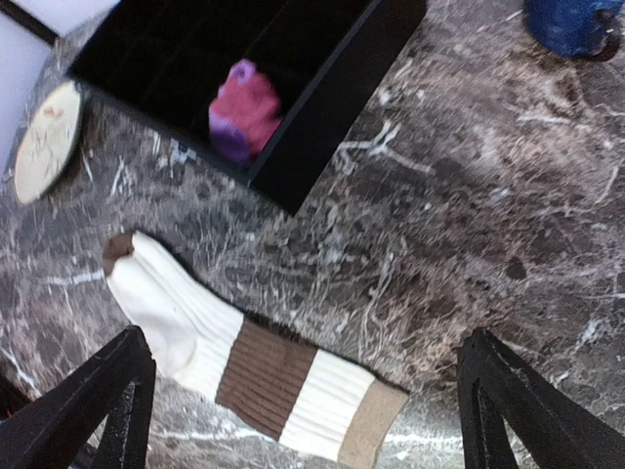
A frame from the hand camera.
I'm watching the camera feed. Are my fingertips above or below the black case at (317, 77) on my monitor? below
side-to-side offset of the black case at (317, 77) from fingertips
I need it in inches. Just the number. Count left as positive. -0.2
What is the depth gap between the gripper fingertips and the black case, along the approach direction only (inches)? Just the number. 6.4
